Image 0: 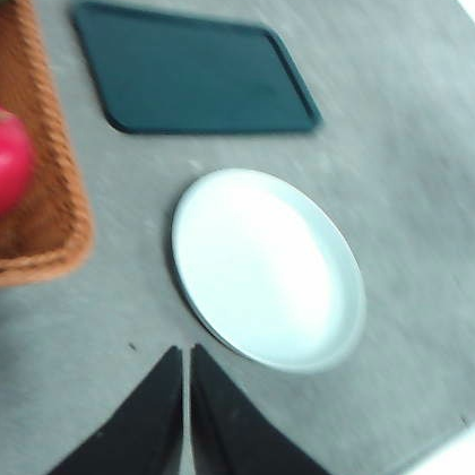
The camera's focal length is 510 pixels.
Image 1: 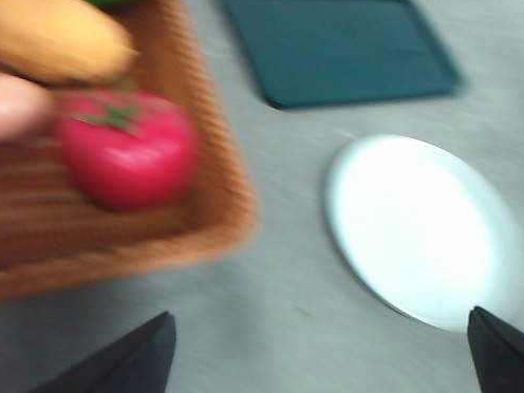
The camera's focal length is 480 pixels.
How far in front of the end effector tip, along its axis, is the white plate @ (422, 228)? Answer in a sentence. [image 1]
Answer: Looking down the gripper's axis, the fingertips are behind the white plate @ (422, 228) by 0.300 meters.
